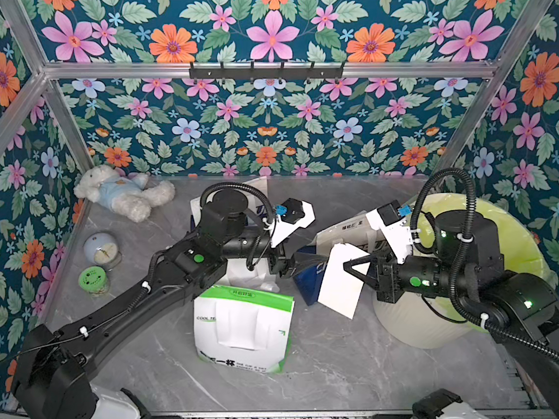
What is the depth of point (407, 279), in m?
0.537
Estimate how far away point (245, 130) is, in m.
1.119
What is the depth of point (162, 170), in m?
1.248
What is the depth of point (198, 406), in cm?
79.5
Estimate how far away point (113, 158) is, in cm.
120.1
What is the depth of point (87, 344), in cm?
44.1
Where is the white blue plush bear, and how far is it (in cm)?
(125, 195), 106.8 cm
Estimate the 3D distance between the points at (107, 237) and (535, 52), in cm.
116.0
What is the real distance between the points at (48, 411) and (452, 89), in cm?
115.7
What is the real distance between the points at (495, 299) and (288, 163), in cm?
85.3
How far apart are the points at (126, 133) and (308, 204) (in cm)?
76.4
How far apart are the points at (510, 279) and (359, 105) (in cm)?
72.5
